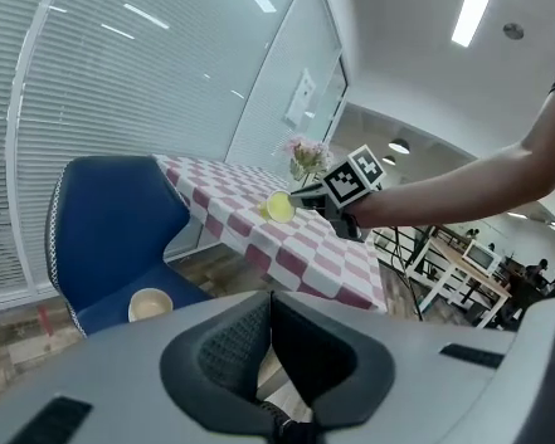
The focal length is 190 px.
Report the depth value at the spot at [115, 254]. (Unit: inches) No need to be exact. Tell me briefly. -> Roughly 17 in from the viewpoint.
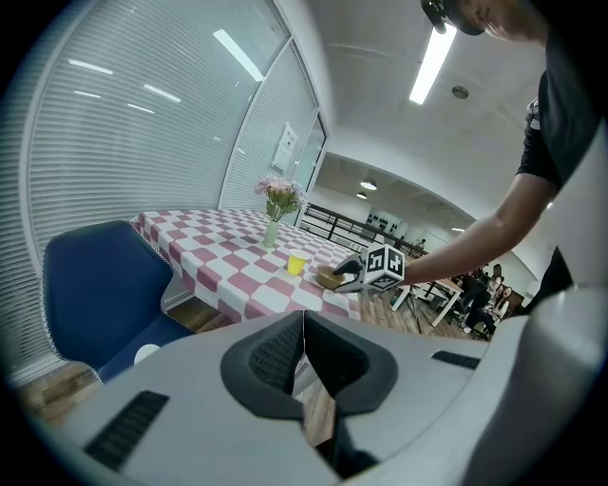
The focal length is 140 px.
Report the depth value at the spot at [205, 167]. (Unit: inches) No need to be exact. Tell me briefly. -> Roughly 30 in from the viewpoint.
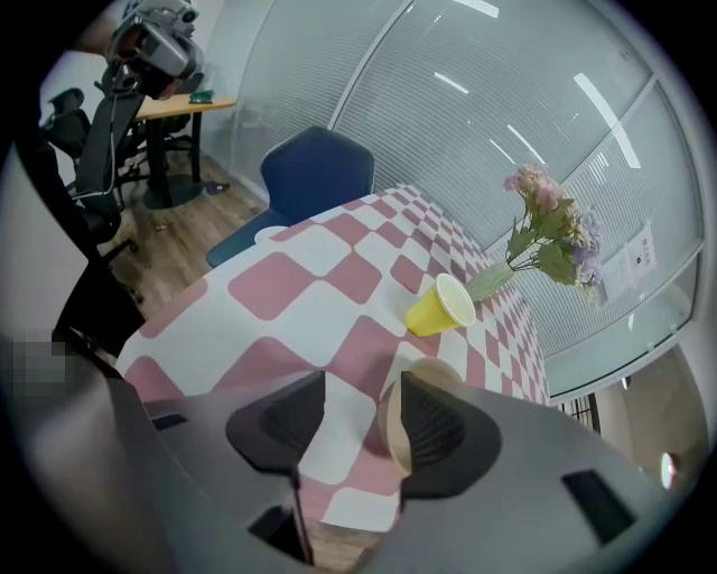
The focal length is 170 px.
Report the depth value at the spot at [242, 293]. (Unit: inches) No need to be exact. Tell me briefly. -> Roughly 6 in from the viewpoint.
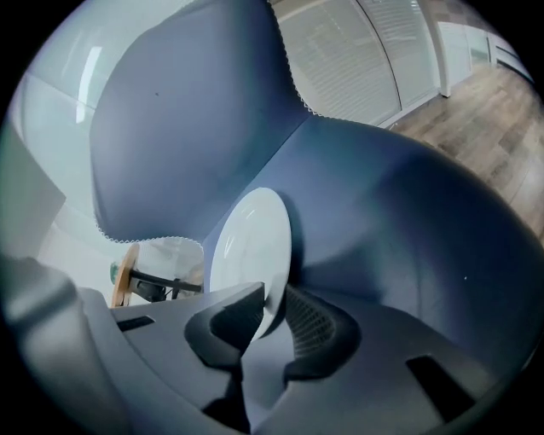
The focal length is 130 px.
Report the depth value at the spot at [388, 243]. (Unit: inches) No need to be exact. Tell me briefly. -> Roughly 3 in from the viewpoint.
